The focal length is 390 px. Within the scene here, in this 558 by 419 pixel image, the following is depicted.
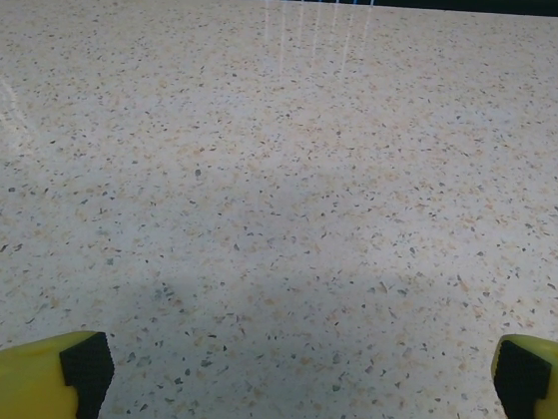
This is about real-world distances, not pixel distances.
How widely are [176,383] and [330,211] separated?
113mm

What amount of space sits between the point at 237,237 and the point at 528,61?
1.026ft

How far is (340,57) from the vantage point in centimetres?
32.0

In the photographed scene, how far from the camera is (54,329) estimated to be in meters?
0.165

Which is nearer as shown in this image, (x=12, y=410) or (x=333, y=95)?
(x=12, y=410)

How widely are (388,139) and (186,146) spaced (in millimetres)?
131

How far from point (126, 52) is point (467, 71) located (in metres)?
0.278

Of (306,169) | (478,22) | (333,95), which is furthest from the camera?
(478,22)

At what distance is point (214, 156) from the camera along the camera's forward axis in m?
0.237

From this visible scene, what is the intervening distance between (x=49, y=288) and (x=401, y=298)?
0.161 meters

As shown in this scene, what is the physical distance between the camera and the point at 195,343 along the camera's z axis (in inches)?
6.42

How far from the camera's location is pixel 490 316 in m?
0.175

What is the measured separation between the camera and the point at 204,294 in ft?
0.583

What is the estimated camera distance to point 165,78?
0.950 ft

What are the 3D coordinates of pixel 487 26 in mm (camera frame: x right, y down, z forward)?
(206, -181, 374)

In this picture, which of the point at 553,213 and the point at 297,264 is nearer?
the point at 297,264

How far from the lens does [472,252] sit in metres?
0.198

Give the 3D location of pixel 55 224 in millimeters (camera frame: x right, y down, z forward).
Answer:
(-113, 8, 200)

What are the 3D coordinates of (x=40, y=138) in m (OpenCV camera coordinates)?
(-0.146, -0.044, 0.242)

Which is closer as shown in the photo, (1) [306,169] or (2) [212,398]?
(2) [212,398]

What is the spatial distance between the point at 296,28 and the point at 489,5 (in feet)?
0.770

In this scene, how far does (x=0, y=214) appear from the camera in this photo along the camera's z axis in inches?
8.00

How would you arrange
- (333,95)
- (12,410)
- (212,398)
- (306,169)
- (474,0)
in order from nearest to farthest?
(12,410) < (212,398) < (306,169) < (333,95) < (474,0)
